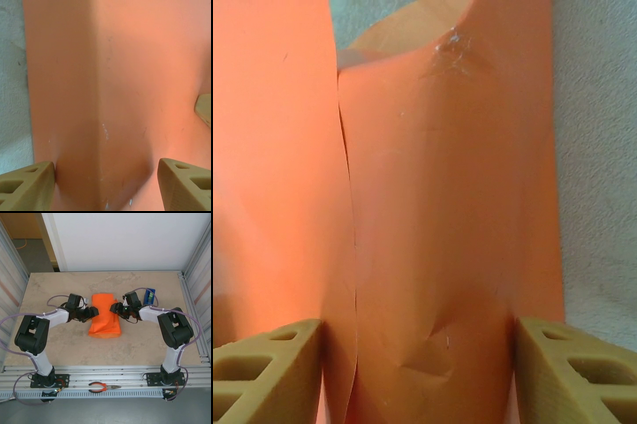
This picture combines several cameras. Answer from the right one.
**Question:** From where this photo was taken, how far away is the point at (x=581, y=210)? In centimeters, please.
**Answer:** 10.9

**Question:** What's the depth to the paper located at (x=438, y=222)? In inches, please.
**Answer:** 2.7

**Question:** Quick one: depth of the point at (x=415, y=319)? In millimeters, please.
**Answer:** 70

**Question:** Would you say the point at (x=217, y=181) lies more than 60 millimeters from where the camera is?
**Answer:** yes

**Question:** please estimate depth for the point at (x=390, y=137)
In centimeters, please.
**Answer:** 7.0

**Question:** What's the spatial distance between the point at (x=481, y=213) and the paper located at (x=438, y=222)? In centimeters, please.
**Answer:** 1.1

